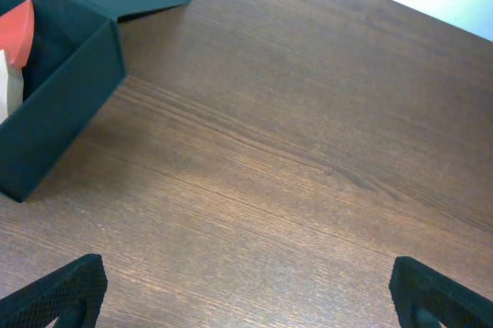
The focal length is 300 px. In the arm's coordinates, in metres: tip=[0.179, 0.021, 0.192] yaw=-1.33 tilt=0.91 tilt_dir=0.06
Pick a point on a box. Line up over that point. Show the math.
Box: pixel (74, 72)
Spot straight below the gripper: (198, 296)
Error right in the picture ≈ -0.132 m
Error up in the picture ≈ 0.181 m
Picture right, in the arm's axes = (cos(yaw), sin(yaw)) = (cos(-1.33), sin(-1.33)) = (0.238, -0.971)
Picture up, in the arm's axes = (-sin(yaw), cos(yaw)) = (0.971, 0.238)
Move = error right × picture right + error up × picture up = -0.132 × (0.238, -0.971) + 0.181 × (0.971, 0.238) = (0.144, 0.171) m
New position = tip + move = (0.179, 0.021) + (0.144, 0.171) = (0.323, 0.192) m
Length of the move = √(0.144² + 0.171²) = 0.224 m
Lined up already (within 0.02 m)? 0.224 ≥ 0.02, so no
